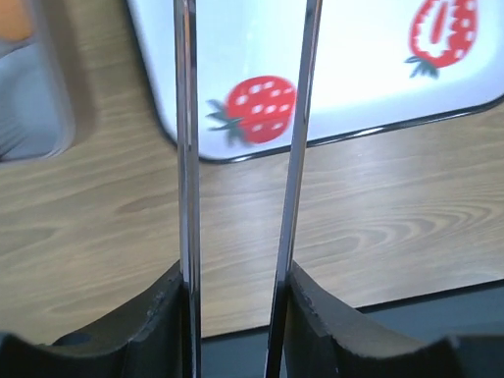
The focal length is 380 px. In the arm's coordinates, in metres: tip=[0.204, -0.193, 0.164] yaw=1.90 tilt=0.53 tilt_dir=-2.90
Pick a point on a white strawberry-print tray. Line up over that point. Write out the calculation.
White strawberry-print tray: at (411, 54)
Where the gripper would land: (226, 176)
Gap right in the picture ≈ 0.129 m
Gap up in the picture ≈ 0.086 m
Picture right, in the arm's axes = (cos(yaw), sin(yaw)) = (cos(1.90), sin(1.90)) = (-0.323, 0.946)
Picture up, in the arm's axes = (-sin(yaw), cos(yaw)) = (-0.946, -0.323)
Move = gap right × picture right + gap up × picture up = 0.129 × (-0.323, 0.946) + 0.086 × (-0.946, -0.323) = (-0.123, 0.094) m
Target = tip + move = (0.204, -0.193) + (-0.123, 0.094) = (0.081, -0.099) m
Length of the move = √((-0.123)² + 0.094²) = 0.155 m
Lined up to begin with (within 0.02 m)? 0.155 ≥ 0.02, so no
